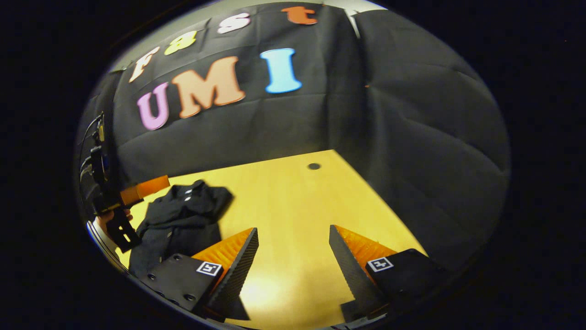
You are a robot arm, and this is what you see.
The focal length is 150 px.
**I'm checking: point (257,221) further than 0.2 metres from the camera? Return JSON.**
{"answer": true}

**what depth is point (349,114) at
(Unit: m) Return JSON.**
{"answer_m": 0.706}

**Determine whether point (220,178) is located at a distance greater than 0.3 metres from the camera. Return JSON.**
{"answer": true}

